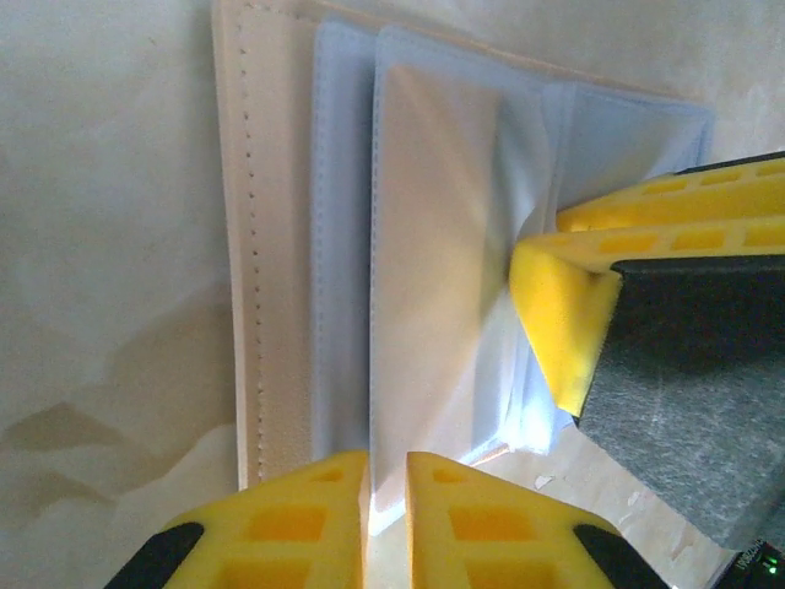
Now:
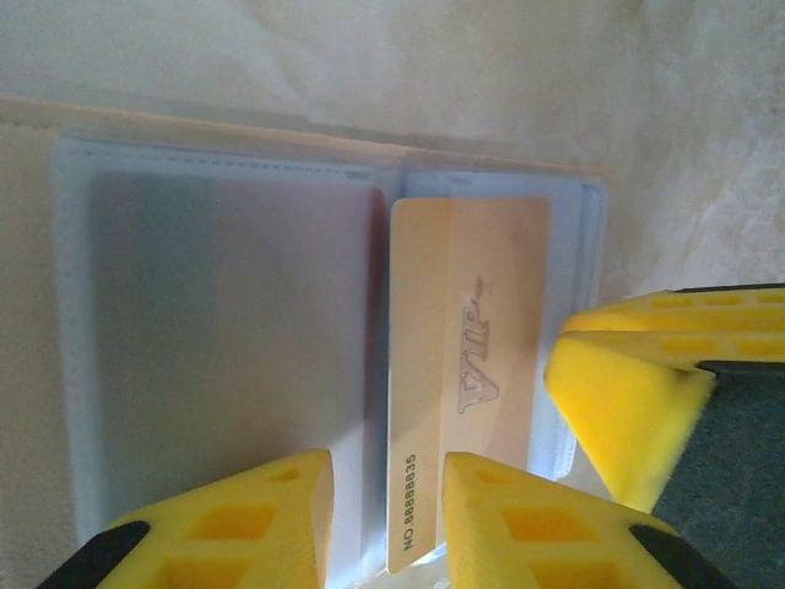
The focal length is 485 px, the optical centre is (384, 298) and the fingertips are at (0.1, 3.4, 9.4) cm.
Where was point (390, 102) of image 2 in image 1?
[527, 22]
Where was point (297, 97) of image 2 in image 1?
[460, 12]
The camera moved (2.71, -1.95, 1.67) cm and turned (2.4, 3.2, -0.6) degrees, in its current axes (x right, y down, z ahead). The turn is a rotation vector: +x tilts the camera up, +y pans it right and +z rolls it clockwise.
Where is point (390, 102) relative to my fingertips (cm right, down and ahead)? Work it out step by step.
In image 1: (527, 22)
Lens distortion: small
Corrected for the turn = (527, 22) rotated by (-2.4, -3.2, 0.6) degrees = (498, 53)
Disparity in x = 498 - 390 = 108 px
Pixels from centre = 498 - 384 = 114 px
Depth = (focal length × move right - pixels from centre × move ahead) / disparity = (485 × 2.71 - 114 × 1.67) / 108 = (1314.35 - 190.38) / 108 = 1123.97 / 108 = 10.4 cm
Right of the camera = (x - centre x) × depth / focal length = (390 - 384) × 10.4 / 485 = 0.1 cm
Down from the camera = (y - centre y) × depth / focal length = (102 - 298) × 10.4 / 485 = -4.2 cm
Offset = (right, down, depth) - fingertips = (0.1, -4.2, 10.4) - (0.1, 3.4, 9.4) = (0.0, -7.6, 1.0) cm
Between the fingers? no
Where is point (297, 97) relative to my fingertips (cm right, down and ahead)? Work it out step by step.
In image 1: (460, 12)
Lens distortion: small
Corrected for the turn = (460, 12) rotated by (-2.4, -3.2, 0.6) degrees = (434, 41)
Disparity in x = 434 - 297 = 137 px
Pixels from centre = 434 - 384 = 50 px
Depth = (focal length × move right - pixels from centre × move ahead) / disparity = (485 × 2.71 - 50 × 1.67) / 137 = (1314.35 - 83.5) / 137 = 1230.85 / 137 = 9.0 cm
Right of the camera = (x - centre x) × depth / focal length = (297 - 384) × 9.0 / 485 = -1.6 cm
Down from the camera = (y - centre y) × depth / focal length = (97 - 298) × 9.0 / 485 = -3.7 cm
Offset = (right, down, depth) - fingertips = (-1.6, -3.7, 9.0) - (0.1, 3.4, 9.4) = (-1.7, -7.1, -0.4) cm
Between the fingers? no
